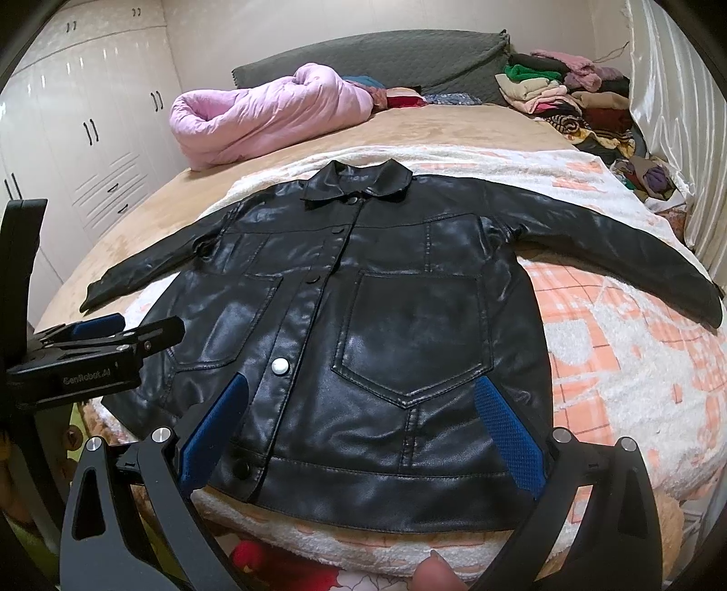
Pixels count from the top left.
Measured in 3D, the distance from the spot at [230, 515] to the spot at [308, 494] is 3.3 inches.
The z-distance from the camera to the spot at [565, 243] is 10.5 inches.
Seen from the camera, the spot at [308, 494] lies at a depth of 5.9 inches.
